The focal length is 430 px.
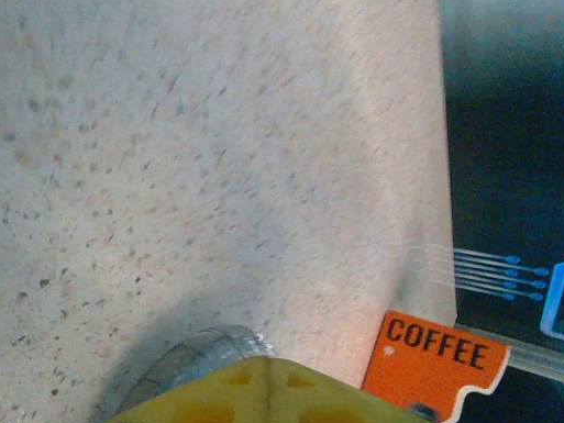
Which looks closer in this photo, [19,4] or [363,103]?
[19,4]

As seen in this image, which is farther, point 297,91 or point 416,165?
point 416,165

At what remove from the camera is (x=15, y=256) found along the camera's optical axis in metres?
0.118

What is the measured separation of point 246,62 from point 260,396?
15.6cm

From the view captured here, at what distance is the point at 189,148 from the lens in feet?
0.559

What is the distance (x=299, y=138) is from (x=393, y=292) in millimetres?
264

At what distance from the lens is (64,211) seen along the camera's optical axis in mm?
129

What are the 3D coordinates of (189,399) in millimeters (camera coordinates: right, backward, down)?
(-15, -70, 31)

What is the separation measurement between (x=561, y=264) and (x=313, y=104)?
0.547 meters

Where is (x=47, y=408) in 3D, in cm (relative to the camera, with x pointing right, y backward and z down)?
(-7.6, -13.3, 6.4)

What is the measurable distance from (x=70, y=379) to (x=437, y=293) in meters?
0.596

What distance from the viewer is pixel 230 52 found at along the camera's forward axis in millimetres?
182

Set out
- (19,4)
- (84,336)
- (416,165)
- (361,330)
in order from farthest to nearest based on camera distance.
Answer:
1. (416,165)
2. (361,330)
3. (84,336)
4. (19,4)

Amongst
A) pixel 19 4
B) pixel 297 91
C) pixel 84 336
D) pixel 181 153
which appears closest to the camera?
pixel 19 4

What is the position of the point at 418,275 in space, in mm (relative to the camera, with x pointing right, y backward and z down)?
(166, -529, 78)

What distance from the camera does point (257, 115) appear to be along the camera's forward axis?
20.6 cm

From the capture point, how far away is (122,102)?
5.55 inches

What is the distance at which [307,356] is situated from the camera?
0.296 meters

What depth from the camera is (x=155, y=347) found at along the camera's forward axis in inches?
6.71

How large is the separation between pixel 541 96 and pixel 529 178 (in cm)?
12.1

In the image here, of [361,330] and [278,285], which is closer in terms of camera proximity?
[278,285]

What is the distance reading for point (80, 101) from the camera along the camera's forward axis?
12.8cm

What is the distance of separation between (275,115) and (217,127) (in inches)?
1.73
